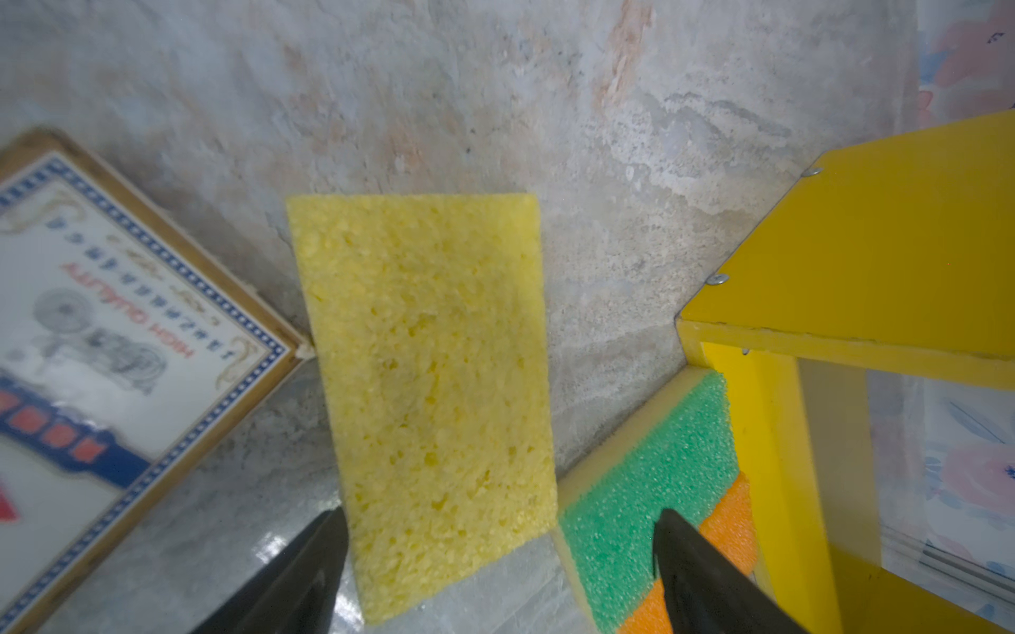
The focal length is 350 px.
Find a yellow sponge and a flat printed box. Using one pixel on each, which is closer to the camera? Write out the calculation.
Yellow sponge: pixel (434, 384), depth ≈ 10.9 cm
Flat printed box: pixel (109, 339), depth ≈ 7.1 cm
Depths: 7.1 < 10.9
Closer: flat printed box
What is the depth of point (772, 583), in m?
0.28
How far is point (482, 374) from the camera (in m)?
0.12
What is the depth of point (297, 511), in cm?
10.8
